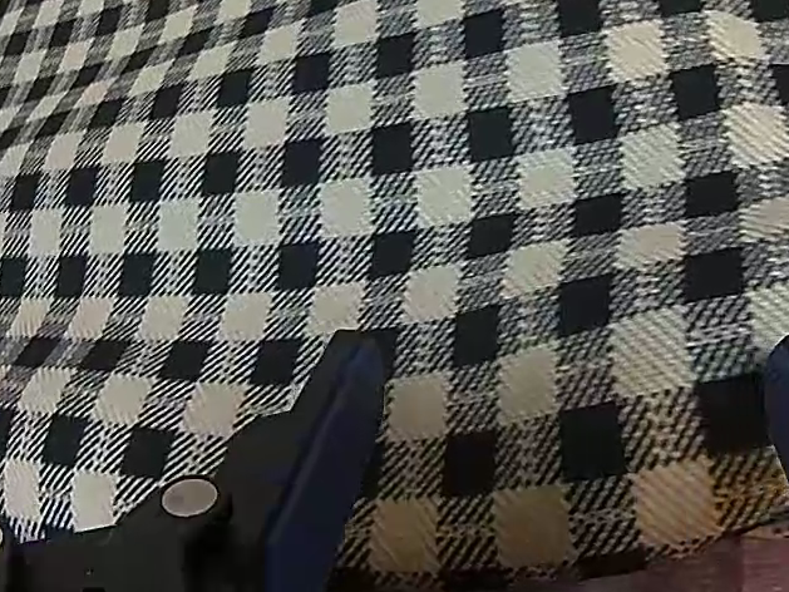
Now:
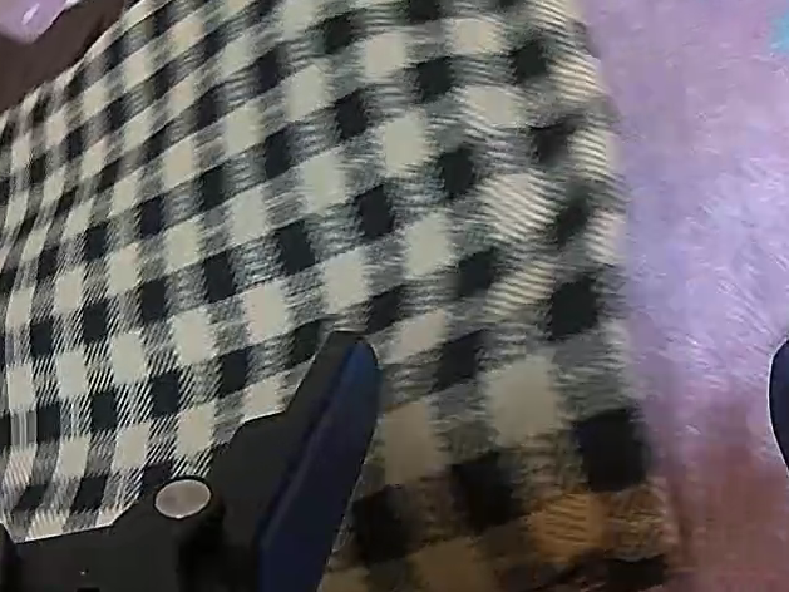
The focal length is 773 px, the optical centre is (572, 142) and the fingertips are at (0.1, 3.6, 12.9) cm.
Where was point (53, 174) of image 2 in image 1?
[180, 11]
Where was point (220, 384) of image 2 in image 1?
[372, 264]
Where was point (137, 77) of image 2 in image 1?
out of view
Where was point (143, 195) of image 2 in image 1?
[303, 48]
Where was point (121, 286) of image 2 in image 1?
[260, 140]
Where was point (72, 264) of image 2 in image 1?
[198, 107]
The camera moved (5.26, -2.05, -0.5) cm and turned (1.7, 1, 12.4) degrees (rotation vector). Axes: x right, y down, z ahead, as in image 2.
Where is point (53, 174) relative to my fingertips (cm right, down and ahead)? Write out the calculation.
Match in image 1: (180, 11)
Lens distortion: too large to triangulate
Estimated depth ≈ 26.0 cm
Right of the camera ≈ -20.9 cm
Down from the camera ≈ 1.3 cm
Offset = (right, down, depth) - fingertips = (-20.9, 1.3, 26.0) - (0.1, 3.6, 12.9) = (-21.0, -2.3, 13.1) cm
Would closing now pinch that exact spot? no
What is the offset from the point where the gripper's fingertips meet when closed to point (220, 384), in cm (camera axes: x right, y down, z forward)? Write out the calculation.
Match in image 1: (372, 264)
Lens distortion: too large to triangulate
Estimated depth ≈ 19.2 cm
Right of the camera ≈ -9.8 cm
Down from the camera ≈ 6.7 cm
Offset = (right, down, depth) - fingertips = (-9.8, 6.7, 19.2) - (0.1, 3.6, 12.9) = (-9.9, 3.1, 6.3) cm
Would closing now pinch that exact spot? no
